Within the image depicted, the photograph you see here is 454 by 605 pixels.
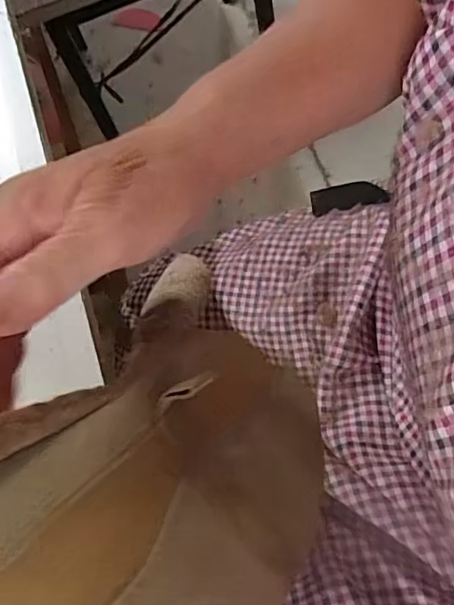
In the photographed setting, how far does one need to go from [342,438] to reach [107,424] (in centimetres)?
26.1

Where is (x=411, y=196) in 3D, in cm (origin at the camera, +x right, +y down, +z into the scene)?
(9.6, -5.5, 26.7)

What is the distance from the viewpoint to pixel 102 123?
1.067 metres

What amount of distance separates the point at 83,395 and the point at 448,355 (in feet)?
0.520

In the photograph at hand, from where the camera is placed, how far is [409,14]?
29.2 cm

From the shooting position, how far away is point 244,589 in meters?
0.199

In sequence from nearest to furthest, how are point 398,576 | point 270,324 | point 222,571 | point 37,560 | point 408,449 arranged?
point 37,560 < point 222,571 < point 398,576 < point 408,449 < point 270,324

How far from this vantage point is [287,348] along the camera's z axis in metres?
0.502

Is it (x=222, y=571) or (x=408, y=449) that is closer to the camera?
(x=222, y=571)

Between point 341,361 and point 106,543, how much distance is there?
28.2 centimetres

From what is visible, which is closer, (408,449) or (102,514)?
(102,514)

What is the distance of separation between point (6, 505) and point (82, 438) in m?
0.029

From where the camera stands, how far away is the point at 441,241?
0.779 feet

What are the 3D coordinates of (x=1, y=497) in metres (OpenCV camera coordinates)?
(-0.067, 0.059, 0.172)

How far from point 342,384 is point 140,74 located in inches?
43.21

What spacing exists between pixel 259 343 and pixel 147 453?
31.9cm

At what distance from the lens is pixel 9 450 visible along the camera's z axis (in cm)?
17.7

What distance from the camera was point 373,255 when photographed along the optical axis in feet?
1.430

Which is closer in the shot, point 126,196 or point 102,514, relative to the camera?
point 102,514

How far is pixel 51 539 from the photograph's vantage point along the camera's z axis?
6.74 inches

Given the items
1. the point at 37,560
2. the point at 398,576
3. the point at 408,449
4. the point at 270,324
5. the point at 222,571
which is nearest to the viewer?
the point at 37,560

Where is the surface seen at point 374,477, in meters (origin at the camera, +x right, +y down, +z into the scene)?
(0.107, 0.125, 0.382)

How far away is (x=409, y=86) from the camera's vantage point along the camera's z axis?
0.266 meters
